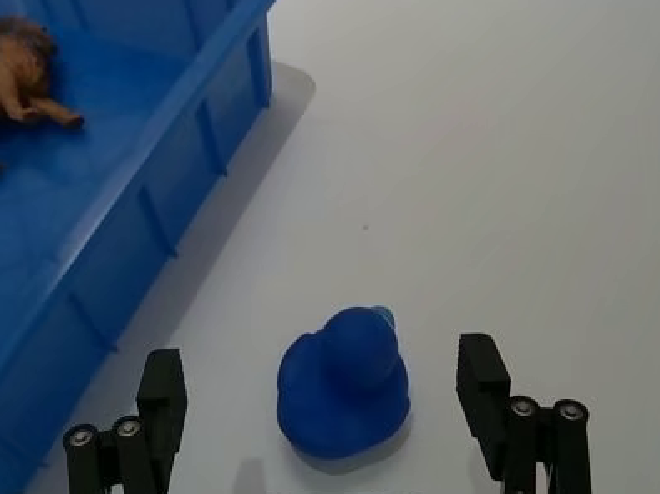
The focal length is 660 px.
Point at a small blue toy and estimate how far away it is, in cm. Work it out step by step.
Position in the image: (343, 374)
Edge pixels: (325, 326), (356, 452)
Apparent size = √((356 - 325)² + (452 - 326)²) = 130 px
True size ≈ 4.4 cm
Distance = focal length · true size / apparent size = 660 · 4.4 / 130 = 22.3 cm
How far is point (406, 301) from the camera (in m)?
0.269
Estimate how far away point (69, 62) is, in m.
0.353
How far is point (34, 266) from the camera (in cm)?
27.9
